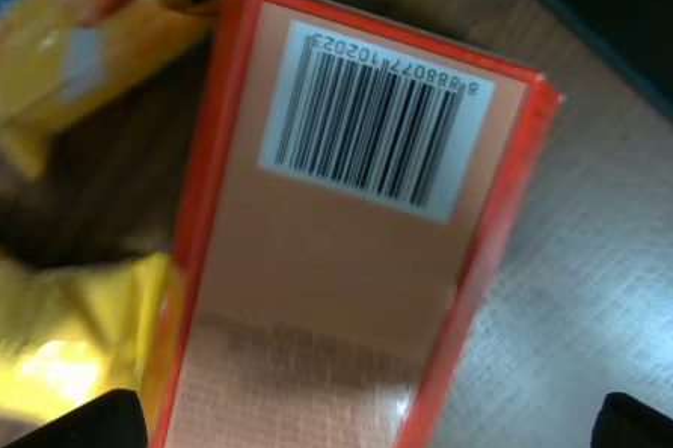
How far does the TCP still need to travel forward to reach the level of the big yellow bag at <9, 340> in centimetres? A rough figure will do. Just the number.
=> 3
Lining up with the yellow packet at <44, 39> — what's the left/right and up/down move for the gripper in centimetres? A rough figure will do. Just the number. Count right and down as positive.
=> -7, -7
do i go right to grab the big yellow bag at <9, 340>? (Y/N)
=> N
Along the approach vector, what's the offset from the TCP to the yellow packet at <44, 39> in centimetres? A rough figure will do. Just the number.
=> 5
